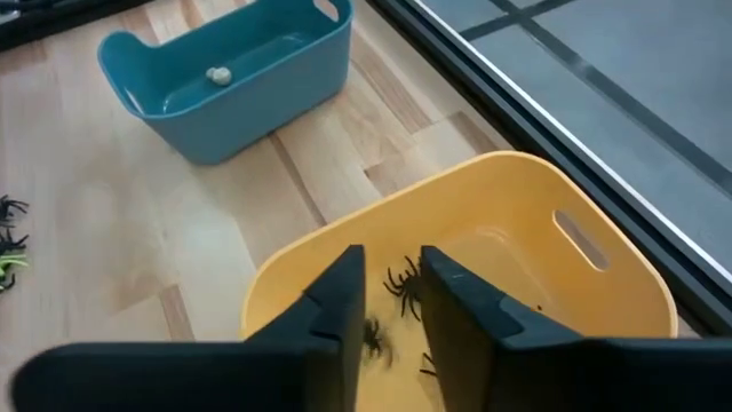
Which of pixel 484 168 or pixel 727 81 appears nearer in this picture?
pixel 484 168

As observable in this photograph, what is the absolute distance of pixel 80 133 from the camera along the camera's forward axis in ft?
0.917

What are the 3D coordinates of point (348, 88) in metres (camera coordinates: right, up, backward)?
(-0.012, 0.087, -0.287)

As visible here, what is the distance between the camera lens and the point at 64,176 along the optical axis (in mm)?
259

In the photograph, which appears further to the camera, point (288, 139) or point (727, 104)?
point (727, 104)

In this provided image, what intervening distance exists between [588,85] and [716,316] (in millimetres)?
1487

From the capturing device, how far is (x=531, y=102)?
257mm

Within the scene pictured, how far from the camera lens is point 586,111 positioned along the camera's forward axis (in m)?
1.334

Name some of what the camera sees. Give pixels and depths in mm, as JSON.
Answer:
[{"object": "orange rectangular plastic tray", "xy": [595, 300], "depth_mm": 171}, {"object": "blue plastic tray", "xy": [246, 80], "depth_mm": 212}, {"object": "black spider", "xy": [403, 282], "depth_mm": 202}]

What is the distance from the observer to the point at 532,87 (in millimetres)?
1404

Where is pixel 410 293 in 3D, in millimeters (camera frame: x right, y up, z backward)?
(25, -49, -199)

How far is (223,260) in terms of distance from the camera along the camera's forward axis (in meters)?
0.221

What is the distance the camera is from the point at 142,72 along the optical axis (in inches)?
10.15

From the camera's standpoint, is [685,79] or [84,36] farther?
[685,79]

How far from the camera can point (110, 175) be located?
257 millimetres

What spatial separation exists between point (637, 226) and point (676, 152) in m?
1.370

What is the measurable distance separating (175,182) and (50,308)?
0.099 meters

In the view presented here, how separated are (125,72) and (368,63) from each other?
17.3cm
